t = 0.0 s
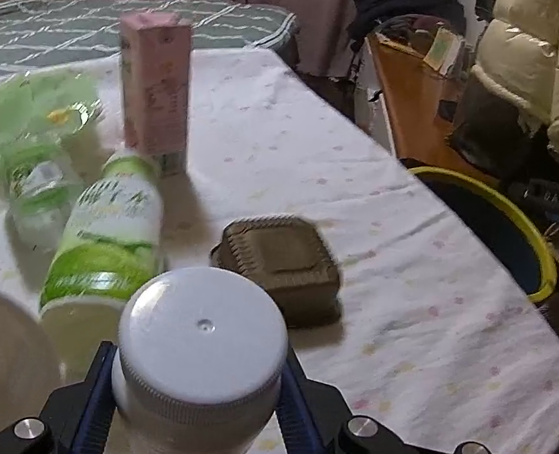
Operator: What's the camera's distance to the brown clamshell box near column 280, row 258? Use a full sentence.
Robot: Relative to the camera, the brown clamshell box near column 280, row 258 sits at a depth of 21.4 centimetres.
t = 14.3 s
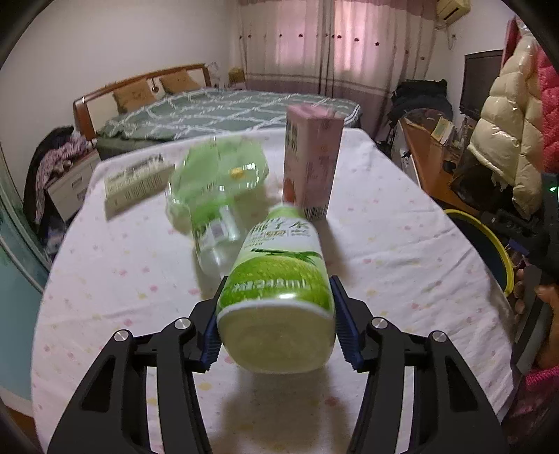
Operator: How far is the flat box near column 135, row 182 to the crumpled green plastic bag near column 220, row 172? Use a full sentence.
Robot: The straight-line distance between the flat box near column 135, row 182 and the crumpled green plastic bag near column 220, row 172 is 14.1 centimetres.
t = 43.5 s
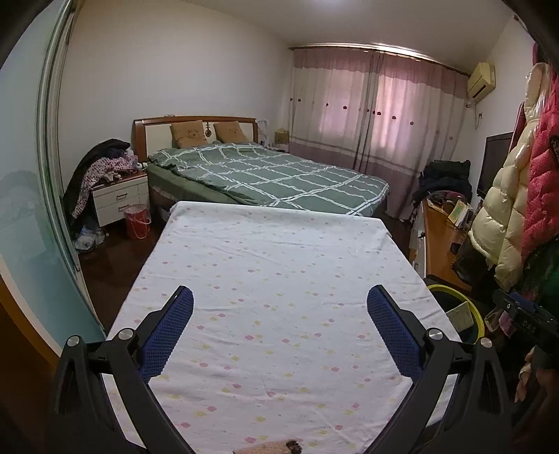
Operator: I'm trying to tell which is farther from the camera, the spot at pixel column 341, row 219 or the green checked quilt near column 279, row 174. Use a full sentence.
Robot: Between the spot at pixel column 341, row 219 and the green checked quilt near column 279, row 174, the one lying at greater depth is the green checked quilt near column 279, row 174.
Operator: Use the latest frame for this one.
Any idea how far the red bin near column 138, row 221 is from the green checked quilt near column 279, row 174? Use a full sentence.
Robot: The estimated distance from the green checked quilt near column 279, row 174 to the red bin near column 138, row 221 is 132.7 centimetres.
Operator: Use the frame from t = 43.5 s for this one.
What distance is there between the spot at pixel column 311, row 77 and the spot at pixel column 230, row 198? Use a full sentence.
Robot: The segment joining the spot at pixel column 311, row 77 and the spot at pixel column 230, row 198 has a length of 304.0 centimetres.
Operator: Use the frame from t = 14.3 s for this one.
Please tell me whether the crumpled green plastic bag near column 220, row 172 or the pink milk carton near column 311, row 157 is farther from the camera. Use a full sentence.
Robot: When the crumpled green plastic bag near column 220, row 172 and the pink milk carton near column 311, row 157 are compared by camera distance, the farther is the crumpled green plastic bag.
